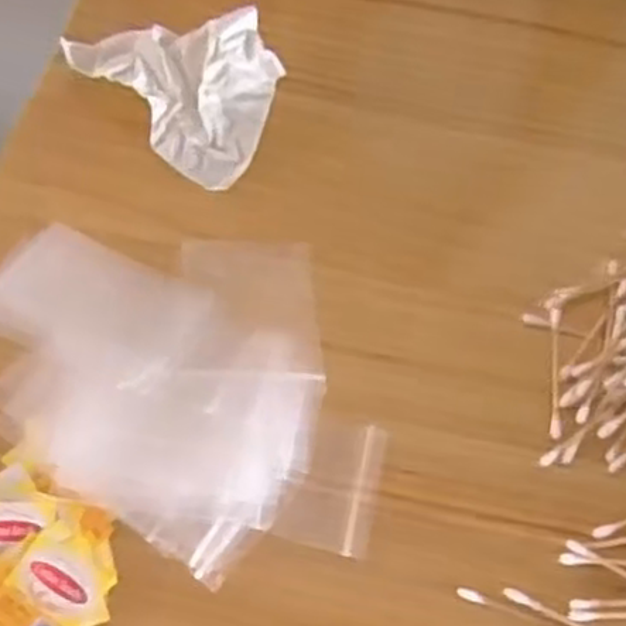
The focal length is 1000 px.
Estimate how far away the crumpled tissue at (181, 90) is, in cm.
59.1
